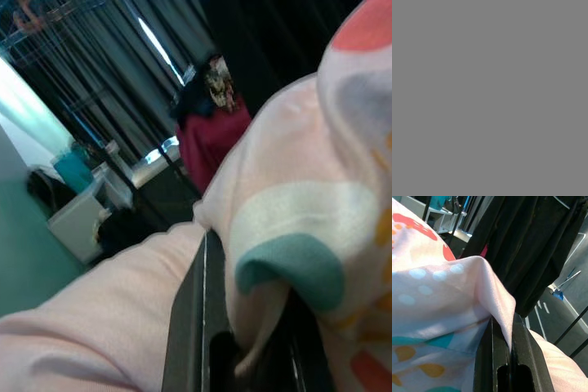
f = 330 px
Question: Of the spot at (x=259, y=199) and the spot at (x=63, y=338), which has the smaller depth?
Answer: spot at (x=259, y=199)

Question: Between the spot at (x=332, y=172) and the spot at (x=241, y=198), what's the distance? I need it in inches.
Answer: 0.7

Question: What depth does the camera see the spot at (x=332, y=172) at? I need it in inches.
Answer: 2.5

